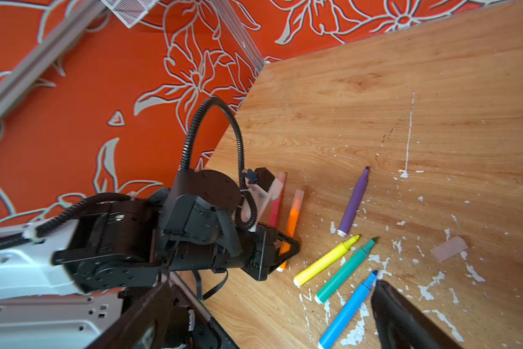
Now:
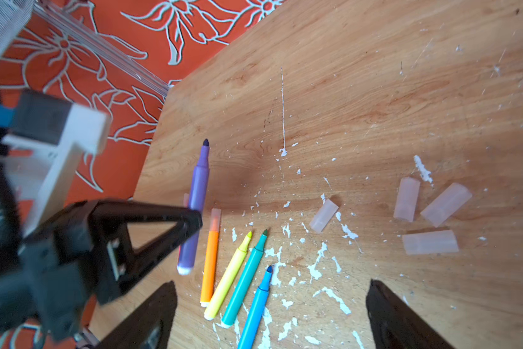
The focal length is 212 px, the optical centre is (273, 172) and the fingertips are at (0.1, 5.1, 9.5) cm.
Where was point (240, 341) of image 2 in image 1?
[333, 321]
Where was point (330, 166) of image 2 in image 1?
[462, 206]
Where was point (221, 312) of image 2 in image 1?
[311, 289]
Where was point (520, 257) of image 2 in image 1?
out of view
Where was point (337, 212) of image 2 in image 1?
[464, 252]
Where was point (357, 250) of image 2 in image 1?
[481, 292]
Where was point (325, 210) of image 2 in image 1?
[452, 245]
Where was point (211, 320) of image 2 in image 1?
[297, 290]
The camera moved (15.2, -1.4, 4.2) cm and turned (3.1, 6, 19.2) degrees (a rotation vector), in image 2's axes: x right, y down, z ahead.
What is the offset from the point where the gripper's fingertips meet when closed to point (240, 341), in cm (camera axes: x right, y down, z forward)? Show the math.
Same point in image 1: (333, 321)
Lens distortion: small
Without the rotation = (333, 321) rotated by (-3.1, -6, -19.2) degrees = (359, 308)
Disparity in x = 359 - 240 = 119 px
Pixels from centre = 359 - 273 = 86 px
Depth = (focal length · move right - pixels from centre · move ahead) / disparity = (212 · 15.2 - 86 · 4.2) / 119 = (3222.4 - 361.2) / 119 = 2861.2 / 119 = 24.0 cm
Right of the camera ≈ -3.7 cm
Down from the camera ≈ 17.9 cm
From the fingertips = (right, down, depth) - fingertips = (-3.7, 17.9, 24.0) - (0.1, 5.1, 9.5) = (-3.8, 12.8, 14.5) cm
Between the fingers? no
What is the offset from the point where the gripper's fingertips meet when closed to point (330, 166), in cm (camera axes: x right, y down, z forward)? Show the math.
Same point in image 1: (462, 206)
Lens distortion: small
Without the rotation = (462, 206) rotated by (-3.1, -6, -19.2) degrees = (428, 159)
Disparity in x = 428 - 330 = 98 px
Pixels from centre = 428 - 273 = 155 px
Depth = (focal length · move right - pixels from centre · move ahead) / disparity = (212 · 15.2 - 155 · 4.2) / 98 = (3222.4 - 651) / 98 = 2571.4 / 98 = 26.2 cm
Right of the camera = (x - centre x) · depth / focal length = (330 - 273) · 26.2 / 212 = 7.0 cm
Down from the camera = (y - centre y) · depth / focal length = (166 - 172) · 26.2 / 212 = -0.7 cm
From the fingertips = (right, down, depth) - fingertips = (7.0, -0.7, 26.2) - (0.1, 5.1, 9.5) = (6.9, -5.8, 16.7) cm
Between the fingers? no
